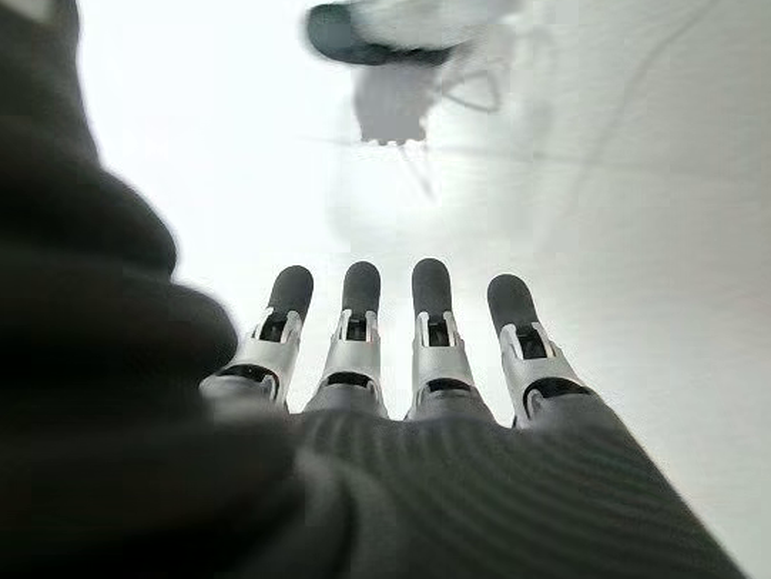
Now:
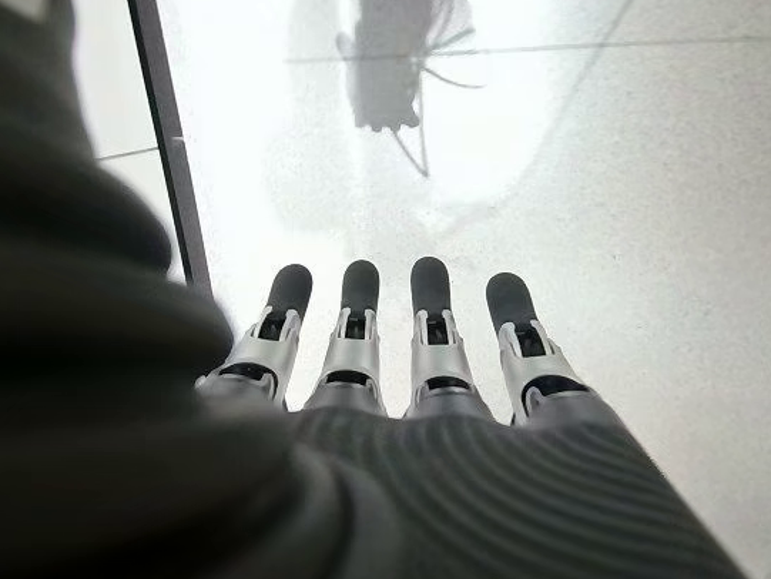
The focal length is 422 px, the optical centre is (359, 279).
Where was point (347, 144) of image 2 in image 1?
[188, 196]
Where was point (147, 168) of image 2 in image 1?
out of view
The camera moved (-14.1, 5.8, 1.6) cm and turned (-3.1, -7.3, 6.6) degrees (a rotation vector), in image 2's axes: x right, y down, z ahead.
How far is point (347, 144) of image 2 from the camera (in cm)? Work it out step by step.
In image 1: (188, 196)
Lens distortion: small
With the camera's turn undone = (188, 196) rotated by (3.1, 7.3, -6.6) degrees = (237, 193)
Shift in x = 237 - 347 = -110 px
Pixels from centre = 237 - 359 = -122 px
Depth = (focal length * move right - pixels from centre * move ahead) / shift = (422 * (-14.1) - (-122) * 1.6) / (-110) = (-5950.2 - (-195.2)) / (-110) = -5755 / (-110) = 52.3 cm
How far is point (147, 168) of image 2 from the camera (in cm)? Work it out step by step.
In image 1: out of view, so can't triangulate
Estimated depth ~ 51.0 cm
